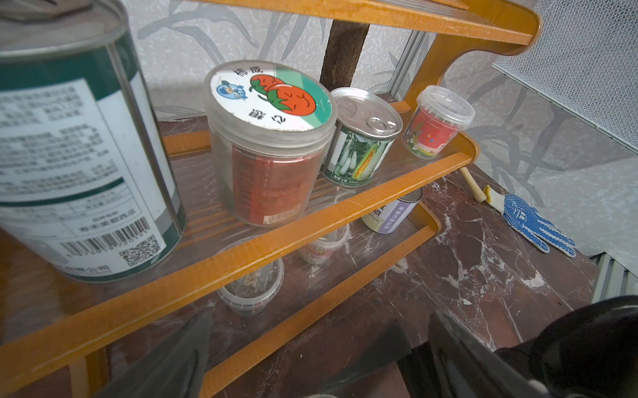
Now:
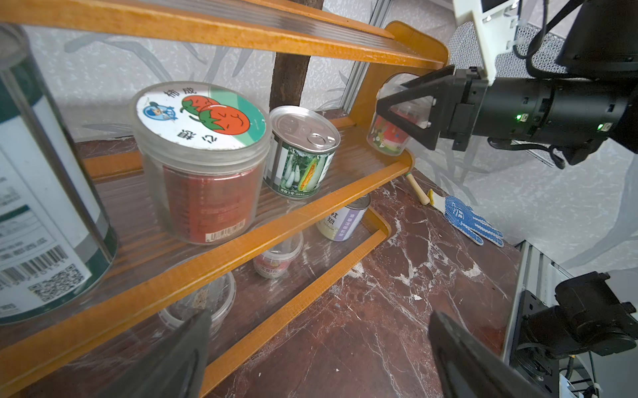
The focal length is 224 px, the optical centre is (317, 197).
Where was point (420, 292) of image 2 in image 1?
[471, 297]
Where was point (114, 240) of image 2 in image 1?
[183, 215]
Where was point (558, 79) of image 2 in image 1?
moved
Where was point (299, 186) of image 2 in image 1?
[353, 173]
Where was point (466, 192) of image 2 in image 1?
[530, 191]
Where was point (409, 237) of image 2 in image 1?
[460, 237]
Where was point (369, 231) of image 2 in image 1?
[415, 226]
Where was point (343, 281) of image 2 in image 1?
[385, 275]
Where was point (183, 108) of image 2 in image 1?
[252, 88]
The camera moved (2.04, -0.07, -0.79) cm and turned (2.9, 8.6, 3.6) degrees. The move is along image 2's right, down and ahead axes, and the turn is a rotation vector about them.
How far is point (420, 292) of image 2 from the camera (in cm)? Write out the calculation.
Match in image 1: (471, 297)
Lens distortion: small, but non-square pixels can throw off triangulation
Depth by eye ~ 40.9 cm
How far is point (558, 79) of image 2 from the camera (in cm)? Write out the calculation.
Match in image 1: it moved, so can't triangulate
Depth by eye ~ 20.9 cm
